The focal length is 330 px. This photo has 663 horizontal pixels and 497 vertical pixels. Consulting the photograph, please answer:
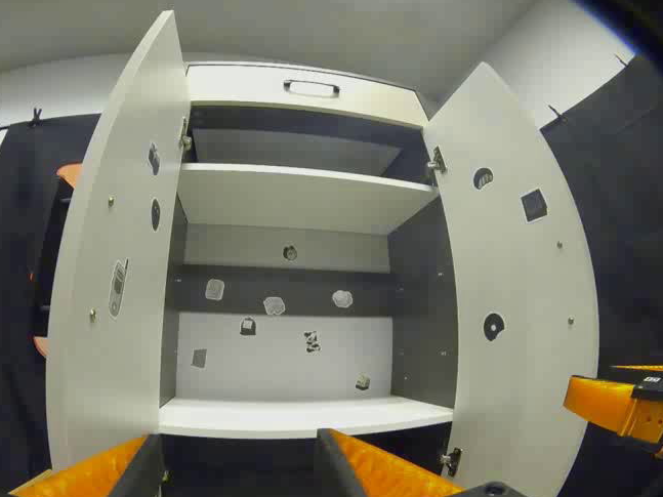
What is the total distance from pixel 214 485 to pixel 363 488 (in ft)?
2.08

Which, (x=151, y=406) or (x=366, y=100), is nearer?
(x=151, y=406)

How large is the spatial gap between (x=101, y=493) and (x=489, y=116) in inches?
23.66

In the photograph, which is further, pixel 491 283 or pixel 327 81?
pixel 327 81

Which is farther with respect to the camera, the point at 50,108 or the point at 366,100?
the point at 50,108

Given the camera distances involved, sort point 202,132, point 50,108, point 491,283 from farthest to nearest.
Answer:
point 50,108 > point 202,132 > point 491,283

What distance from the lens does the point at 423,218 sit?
668 mm

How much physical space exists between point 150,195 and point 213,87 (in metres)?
0.40

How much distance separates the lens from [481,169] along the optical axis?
47.3cm

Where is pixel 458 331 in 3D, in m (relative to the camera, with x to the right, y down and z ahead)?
(0.221, 0.146, 0.510)

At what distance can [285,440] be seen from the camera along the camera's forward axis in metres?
0.62

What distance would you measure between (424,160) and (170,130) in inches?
18.90

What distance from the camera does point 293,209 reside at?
0.69 m

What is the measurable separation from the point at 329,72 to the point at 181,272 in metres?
0.62

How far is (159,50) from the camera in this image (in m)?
0.30

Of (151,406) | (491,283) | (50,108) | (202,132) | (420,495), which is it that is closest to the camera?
(420,495)

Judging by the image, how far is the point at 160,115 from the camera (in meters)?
0.34

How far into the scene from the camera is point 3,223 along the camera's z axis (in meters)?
0.63

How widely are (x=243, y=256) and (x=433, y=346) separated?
464 mm

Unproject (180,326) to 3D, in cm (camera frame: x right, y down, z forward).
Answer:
(-32.1, 19.0, 63.4)

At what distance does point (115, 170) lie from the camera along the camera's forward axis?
211 mm

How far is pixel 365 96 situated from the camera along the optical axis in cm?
64.9

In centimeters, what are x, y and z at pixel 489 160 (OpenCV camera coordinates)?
(25.2, -15.6, 45.2)
